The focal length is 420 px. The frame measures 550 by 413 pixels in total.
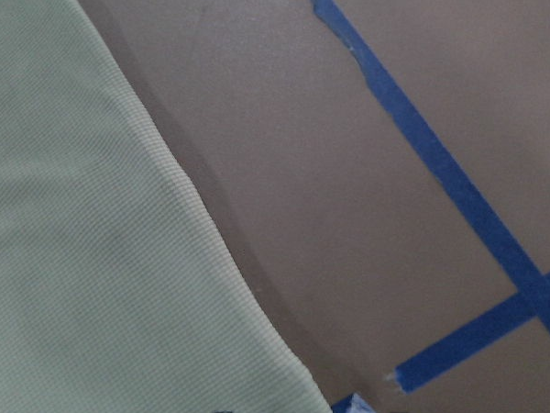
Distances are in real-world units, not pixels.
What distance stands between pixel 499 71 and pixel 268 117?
3.62 inches

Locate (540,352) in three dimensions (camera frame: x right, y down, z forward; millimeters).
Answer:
(92, 51, 146)

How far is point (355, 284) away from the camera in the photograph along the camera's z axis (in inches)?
6.37

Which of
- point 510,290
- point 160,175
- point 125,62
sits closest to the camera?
point 510,290

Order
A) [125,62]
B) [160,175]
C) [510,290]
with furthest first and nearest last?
[125,62] → [160,175] → [510,290]

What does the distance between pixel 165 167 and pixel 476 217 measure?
0.12m

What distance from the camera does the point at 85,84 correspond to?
19.1cm

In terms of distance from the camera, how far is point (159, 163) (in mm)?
174

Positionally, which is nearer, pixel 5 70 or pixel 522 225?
pixel 522 225

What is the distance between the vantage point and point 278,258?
0.555 ft

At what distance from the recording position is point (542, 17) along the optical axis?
0.16 m

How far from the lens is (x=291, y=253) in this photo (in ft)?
0.55

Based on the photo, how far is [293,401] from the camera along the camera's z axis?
152mm

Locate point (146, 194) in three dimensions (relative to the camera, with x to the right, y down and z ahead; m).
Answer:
(-0.053, -0.005, 0.175)

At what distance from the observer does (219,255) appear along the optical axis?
0.555ft

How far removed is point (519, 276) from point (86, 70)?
0.20 meters

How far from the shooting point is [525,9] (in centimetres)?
16.4

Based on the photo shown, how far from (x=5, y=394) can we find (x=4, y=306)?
1.44 inches

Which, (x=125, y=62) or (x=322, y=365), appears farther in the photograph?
(x=125, y=62)

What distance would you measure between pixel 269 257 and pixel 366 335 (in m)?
0.05

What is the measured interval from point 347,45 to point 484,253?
99 mm

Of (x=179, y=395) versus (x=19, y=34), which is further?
(x=19, y=34)

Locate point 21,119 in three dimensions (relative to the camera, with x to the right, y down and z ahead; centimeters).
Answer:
(-11.9, -4.1, 19.9)
